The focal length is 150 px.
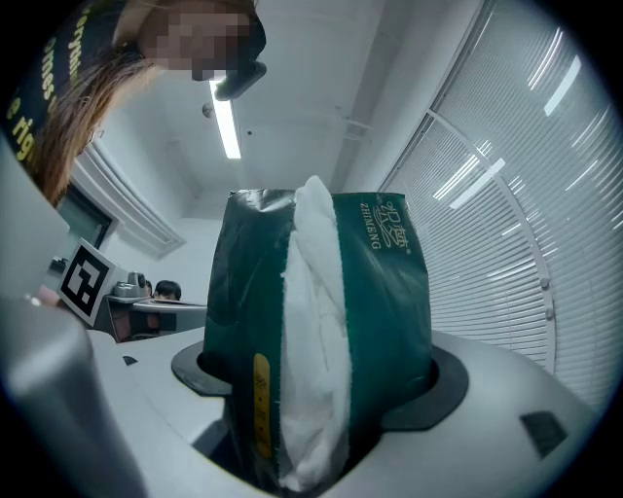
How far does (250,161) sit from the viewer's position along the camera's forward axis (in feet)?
6.902

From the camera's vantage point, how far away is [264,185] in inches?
103.00

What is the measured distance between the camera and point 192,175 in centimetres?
212.3

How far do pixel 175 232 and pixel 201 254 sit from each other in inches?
21.64

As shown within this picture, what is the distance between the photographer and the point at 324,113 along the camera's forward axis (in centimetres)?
145.5

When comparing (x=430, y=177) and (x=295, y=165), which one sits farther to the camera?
(x=295, y=165)

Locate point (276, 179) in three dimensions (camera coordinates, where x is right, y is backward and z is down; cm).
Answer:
(-64.9, -250.4, -129.6)

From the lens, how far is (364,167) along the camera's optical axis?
5.593 ft

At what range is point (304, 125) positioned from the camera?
5.337ft

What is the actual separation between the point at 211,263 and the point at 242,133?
6.388ft

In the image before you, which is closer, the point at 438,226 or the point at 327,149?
the point at 438,226

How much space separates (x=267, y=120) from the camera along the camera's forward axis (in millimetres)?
1528

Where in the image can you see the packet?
(374, 320)

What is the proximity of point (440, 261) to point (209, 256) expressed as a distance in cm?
262.8

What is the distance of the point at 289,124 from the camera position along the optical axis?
1613 millimetres

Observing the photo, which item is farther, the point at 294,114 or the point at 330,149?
the point at 330,149

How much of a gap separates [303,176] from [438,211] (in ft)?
7.407

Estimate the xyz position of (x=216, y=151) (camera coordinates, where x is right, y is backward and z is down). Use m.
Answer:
(-1.501, -1.811, -1.554)
